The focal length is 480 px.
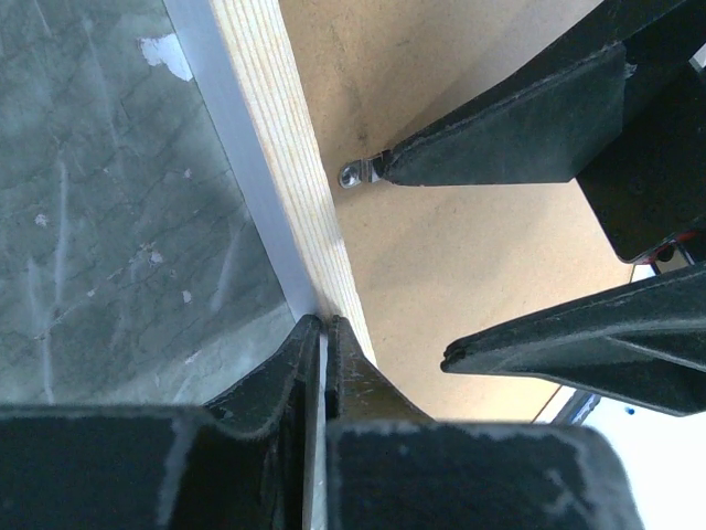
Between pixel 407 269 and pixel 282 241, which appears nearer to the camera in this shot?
pixel 282 241

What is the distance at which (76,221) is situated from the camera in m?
0.103

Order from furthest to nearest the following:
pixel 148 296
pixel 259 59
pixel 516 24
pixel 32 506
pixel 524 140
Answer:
pixel 516 24, pixel 524 140, pixel 148 296, pixel 259 59, pixel 32 506

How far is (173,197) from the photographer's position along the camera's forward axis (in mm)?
117

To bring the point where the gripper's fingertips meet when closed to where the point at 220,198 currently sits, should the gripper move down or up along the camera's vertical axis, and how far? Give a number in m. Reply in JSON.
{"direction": "up", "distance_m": 0.036}

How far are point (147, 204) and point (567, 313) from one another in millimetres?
100

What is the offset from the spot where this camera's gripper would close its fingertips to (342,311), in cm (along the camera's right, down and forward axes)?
(0.5, -0.4, -0.4)

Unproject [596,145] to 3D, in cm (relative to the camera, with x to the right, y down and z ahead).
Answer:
(8.1, -4.0, 15.9)

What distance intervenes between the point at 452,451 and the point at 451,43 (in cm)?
14.7

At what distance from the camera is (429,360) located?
22.2cm

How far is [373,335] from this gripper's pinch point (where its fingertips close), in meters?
0.041

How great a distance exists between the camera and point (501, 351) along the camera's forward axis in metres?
0.107

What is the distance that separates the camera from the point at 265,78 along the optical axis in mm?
100

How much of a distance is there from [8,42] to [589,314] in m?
0.125

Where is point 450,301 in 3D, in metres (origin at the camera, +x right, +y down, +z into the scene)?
(0.044, 0.017, 0.214)

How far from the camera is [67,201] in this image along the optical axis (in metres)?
0.100

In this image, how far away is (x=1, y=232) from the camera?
94mm

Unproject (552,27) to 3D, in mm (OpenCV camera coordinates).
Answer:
(78, -93, 186)

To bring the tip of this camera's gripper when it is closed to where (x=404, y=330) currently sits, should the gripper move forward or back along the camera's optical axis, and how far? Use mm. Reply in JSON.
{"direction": "forward", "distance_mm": 49}

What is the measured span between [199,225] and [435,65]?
0.088 metres

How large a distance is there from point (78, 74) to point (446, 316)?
0.168 meters

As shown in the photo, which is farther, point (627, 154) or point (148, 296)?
point (627, 154)

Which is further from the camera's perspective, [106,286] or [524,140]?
[524,140]

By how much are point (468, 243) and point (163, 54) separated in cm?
14.0

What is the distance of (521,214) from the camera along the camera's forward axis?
0.736 feet

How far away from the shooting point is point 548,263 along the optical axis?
26.8 centimetres

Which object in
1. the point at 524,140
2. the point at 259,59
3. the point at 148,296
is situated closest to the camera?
the point at 259,59
